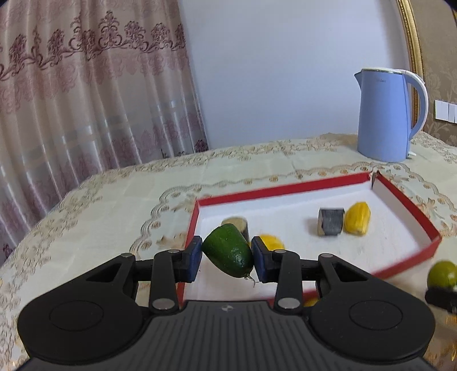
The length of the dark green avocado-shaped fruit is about 38 millimetres.
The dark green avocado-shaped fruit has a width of 26 millimetres.
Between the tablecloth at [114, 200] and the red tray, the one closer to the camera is the red tray.
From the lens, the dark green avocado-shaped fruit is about 129 millimetres away.
